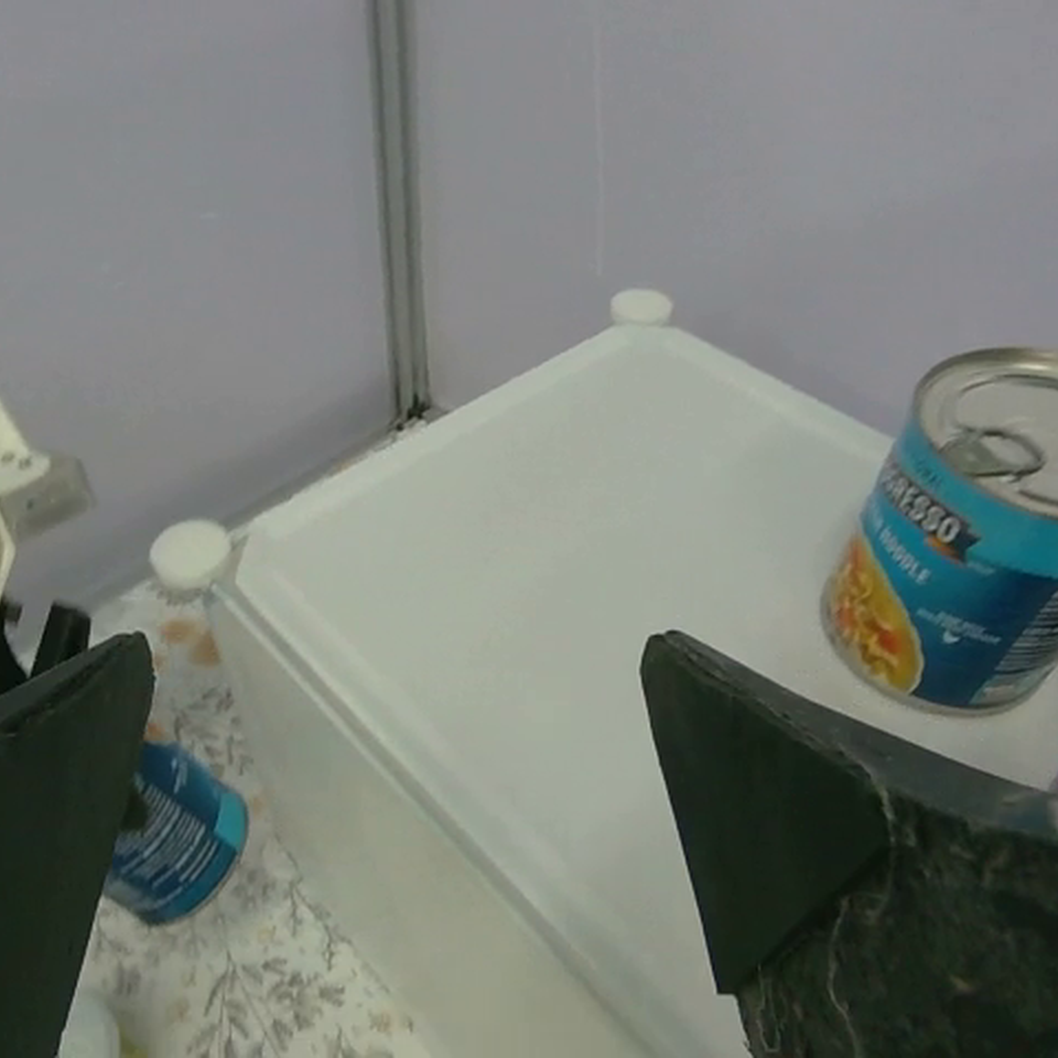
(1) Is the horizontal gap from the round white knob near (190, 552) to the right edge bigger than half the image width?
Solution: yes
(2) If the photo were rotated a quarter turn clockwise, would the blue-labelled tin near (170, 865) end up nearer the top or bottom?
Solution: top
